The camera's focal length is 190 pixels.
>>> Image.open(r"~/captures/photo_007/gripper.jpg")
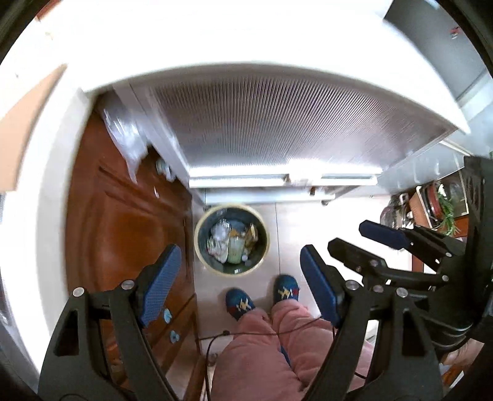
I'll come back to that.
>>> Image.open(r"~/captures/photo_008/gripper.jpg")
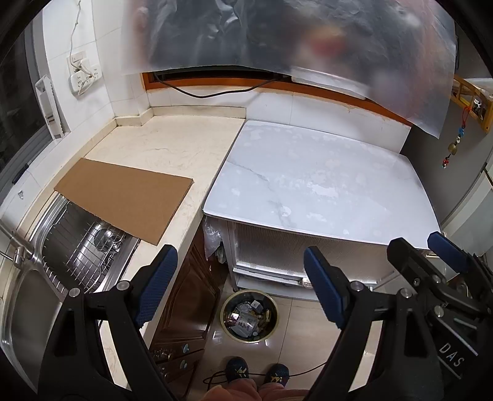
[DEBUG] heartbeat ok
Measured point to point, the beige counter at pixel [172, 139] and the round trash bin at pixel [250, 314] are 80 cm apart.
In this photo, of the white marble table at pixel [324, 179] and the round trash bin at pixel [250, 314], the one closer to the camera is the white marble table.
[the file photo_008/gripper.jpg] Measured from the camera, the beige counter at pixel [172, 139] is 54 cm away.
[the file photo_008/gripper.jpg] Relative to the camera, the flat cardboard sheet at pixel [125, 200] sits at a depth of 35 cm.
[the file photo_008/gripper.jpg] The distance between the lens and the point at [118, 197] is 36 cm.
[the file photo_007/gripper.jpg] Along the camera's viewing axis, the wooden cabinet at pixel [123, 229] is 22 cm out.
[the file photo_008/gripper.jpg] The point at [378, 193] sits 40 cm from the camera.
